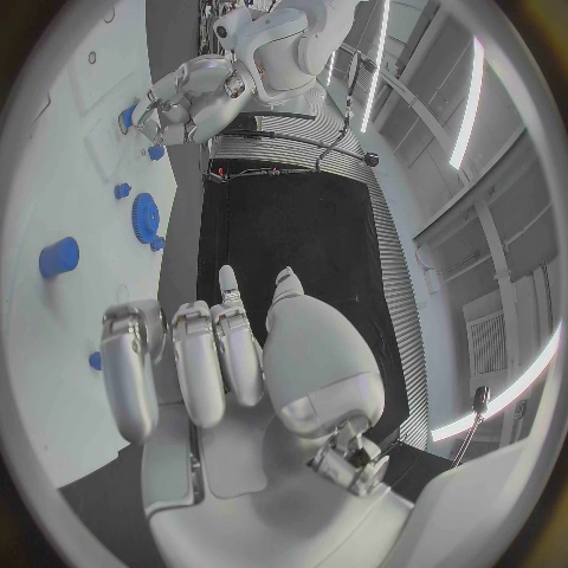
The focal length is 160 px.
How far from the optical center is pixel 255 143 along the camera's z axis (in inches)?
43.59

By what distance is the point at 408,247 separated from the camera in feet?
4.742

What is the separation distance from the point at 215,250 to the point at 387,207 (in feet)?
5.854

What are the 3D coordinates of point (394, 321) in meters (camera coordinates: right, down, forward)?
(1.012, 0.261, 1.163)

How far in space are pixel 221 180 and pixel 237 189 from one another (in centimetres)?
39.6

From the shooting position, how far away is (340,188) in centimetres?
124.1

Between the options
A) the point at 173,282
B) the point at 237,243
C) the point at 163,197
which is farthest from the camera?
the point at 237,243

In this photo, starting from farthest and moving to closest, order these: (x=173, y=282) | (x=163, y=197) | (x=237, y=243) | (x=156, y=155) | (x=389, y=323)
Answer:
(x=389, y=323), (x=237, y=243), (x=173, y=282), (x=163, y=197), (x=156, y=155)

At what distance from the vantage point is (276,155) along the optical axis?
3.623 feet

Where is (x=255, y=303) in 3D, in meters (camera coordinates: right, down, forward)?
(-0.130, 0.086, 0.867)

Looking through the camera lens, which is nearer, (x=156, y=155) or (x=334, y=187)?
(x=156, y=155)

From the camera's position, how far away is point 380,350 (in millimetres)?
1042

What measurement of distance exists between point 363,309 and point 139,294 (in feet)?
4.048

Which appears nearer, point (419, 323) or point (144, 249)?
point (144, 249)

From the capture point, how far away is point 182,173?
1.120ft

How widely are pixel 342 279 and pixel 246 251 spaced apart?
0.667 metres

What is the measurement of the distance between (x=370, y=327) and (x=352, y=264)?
0.407 m

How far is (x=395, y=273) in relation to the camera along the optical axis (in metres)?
1.286

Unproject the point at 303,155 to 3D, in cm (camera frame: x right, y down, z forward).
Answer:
(20.8, -86.5, 116.8)

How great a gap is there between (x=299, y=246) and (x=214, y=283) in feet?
1.810

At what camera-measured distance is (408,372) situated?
1103mm

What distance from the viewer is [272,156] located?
109.6 cm

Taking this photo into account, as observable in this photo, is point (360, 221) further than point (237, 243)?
Yes
